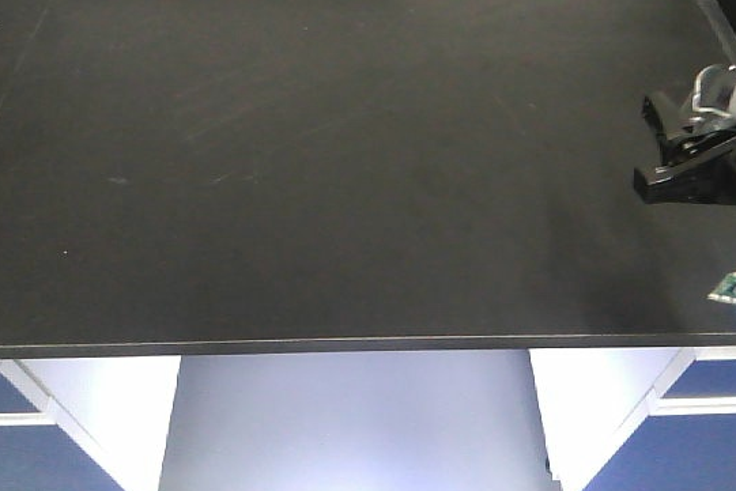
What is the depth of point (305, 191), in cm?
65.5
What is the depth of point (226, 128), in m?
0.71
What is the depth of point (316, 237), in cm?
62.1
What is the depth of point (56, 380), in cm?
74.3
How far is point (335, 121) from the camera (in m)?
0.72
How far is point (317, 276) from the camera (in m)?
0.59
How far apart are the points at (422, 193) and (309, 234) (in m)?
0.12
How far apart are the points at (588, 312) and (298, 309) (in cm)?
24.9
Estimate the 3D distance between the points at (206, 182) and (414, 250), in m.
0.22
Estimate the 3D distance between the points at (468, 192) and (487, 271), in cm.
9.0
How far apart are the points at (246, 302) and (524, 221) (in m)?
0.27
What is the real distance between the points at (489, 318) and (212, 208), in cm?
27.7
